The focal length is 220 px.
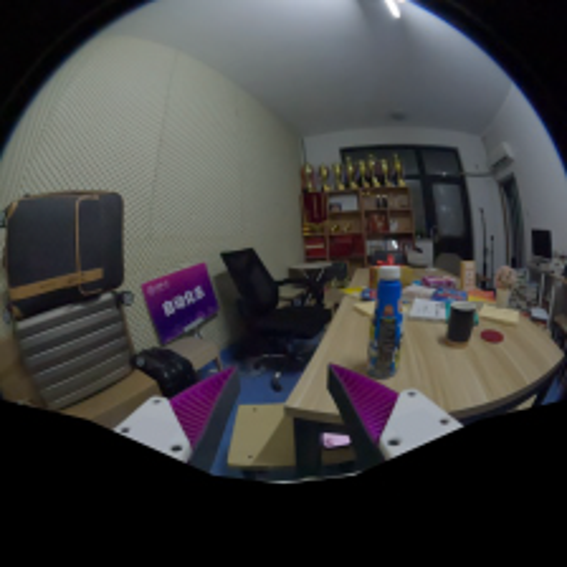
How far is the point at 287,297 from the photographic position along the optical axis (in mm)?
2195

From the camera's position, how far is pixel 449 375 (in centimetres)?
32.4

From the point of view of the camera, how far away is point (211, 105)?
1511 mm

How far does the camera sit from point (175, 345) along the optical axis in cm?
129.5

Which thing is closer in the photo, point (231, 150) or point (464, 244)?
point (231, 150)

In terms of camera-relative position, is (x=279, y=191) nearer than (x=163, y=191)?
No

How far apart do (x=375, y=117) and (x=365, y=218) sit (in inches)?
73.36

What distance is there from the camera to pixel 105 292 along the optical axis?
70.0cm

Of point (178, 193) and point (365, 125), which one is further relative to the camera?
point (365, 125)

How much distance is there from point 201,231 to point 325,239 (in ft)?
7.72

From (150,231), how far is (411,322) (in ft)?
4.84

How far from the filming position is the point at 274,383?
153.6cm

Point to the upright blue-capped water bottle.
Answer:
(386, 327)

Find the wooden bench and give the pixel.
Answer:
[469,363]

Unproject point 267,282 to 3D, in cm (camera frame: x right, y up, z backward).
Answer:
(-15.3, 0.0, -189.2)

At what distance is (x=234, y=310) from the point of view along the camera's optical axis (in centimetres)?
205.0

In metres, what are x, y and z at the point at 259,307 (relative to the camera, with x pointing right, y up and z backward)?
(-0.198, -0.197, -1.709)

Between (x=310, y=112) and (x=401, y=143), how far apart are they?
1711mm

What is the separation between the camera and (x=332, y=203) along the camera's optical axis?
3.50 metres
